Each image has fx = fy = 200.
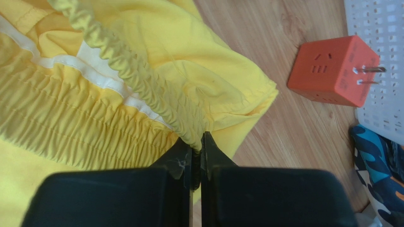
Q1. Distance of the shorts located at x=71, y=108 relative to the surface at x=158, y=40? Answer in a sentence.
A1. I get 0.081 meters.

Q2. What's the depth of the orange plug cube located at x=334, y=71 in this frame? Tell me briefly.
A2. 0.201 meters from the camera.

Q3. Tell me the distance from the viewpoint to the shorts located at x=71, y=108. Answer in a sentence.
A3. The shorts located at x=71, y=108 sit about 0.138 meters away.

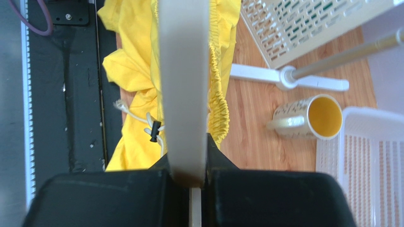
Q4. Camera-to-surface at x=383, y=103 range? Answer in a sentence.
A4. The camera is 0.578 meters from the surface at x=383, y=103.

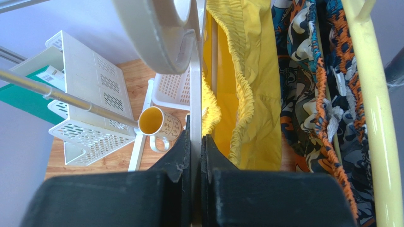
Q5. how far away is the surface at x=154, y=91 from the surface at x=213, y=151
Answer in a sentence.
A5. I'd say 0.565 meters.

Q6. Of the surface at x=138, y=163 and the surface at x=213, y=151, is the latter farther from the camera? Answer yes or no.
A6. no

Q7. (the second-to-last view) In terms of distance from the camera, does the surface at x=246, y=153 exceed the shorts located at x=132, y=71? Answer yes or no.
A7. yes

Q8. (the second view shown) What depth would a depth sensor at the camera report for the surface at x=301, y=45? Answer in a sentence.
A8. It's 0.400 meters away.

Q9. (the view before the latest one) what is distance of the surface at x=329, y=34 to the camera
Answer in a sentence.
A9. It's about 0.341 meters away.

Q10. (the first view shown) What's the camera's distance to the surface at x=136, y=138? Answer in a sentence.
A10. It's roughly 0.153 meters from the lens.

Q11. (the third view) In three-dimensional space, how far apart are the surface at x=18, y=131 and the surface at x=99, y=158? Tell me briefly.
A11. 0.382 meters or so.

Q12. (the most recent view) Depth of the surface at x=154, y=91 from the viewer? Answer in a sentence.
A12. The depth is 0.639 meters.

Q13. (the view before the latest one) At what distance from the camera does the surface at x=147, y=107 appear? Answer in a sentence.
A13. The camera is 0.385 meters from the surface at x=147, y=107.

